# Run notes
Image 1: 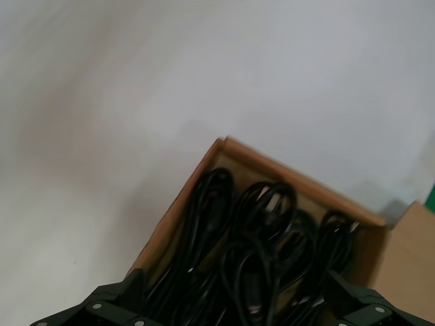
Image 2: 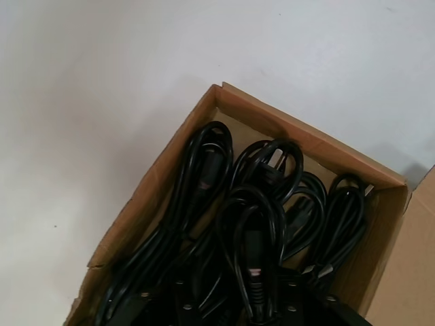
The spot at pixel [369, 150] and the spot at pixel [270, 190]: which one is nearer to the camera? spot at pixel [270, 190]
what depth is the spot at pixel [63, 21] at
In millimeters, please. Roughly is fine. 272
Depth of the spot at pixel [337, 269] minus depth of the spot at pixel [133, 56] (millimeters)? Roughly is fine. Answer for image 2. -49
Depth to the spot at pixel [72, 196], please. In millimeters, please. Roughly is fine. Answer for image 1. 282
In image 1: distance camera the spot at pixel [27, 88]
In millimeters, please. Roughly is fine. 290
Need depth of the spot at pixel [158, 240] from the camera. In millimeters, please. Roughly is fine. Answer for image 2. 220
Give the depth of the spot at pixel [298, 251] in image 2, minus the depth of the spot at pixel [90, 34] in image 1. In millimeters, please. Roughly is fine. -69
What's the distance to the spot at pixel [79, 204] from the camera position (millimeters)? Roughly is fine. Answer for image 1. 282
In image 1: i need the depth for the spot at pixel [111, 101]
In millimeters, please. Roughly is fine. 300
